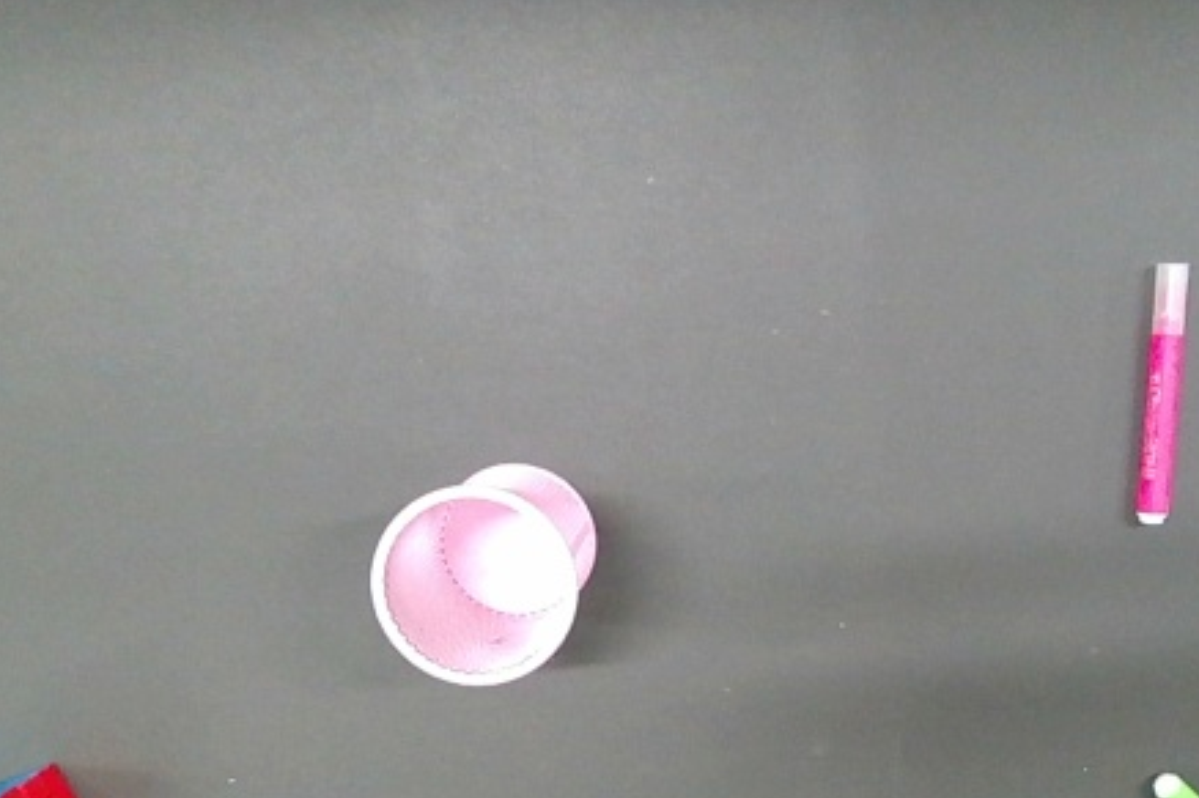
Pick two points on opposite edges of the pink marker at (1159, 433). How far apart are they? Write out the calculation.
Physical size: about 13.2 cm
Edges: (1152, 525), (1173, 265)
Apparent size = sqrt((1173 - 1152)^2 + (525 - 265)^2) = 261 px
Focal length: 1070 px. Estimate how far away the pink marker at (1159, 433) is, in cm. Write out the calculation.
Depth = focal length * physical size / apparent size = 1070 * 13.2 / 261 = 54.1 cm
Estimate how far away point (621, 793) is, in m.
0.58
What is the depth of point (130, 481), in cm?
55.0
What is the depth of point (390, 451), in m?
0.55
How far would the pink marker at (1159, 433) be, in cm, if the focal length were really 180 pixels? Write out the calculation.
Depth = focal length * physical size / apparent size = 180 * 13.2 / 261 = 9.1 cm
